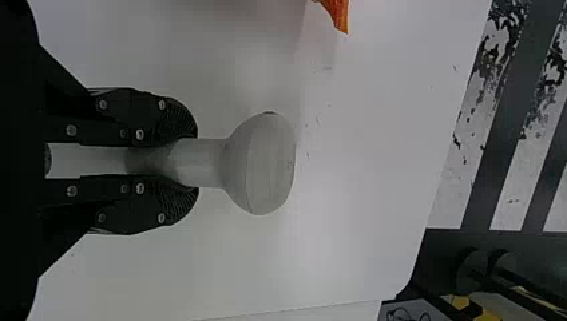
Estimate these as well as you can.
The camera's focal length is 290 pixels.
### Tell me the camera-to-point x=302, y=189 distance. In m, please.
0.305

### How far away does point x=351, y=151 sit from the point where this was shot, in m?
0.321

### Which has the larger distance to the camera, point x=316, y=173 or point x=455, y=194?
point x=455, y=194

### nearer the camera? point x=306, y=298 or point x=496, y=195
point x=306, y=298

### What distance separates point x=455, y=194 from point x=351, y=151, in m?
1.614

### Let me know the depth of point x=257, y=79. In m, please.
0.259

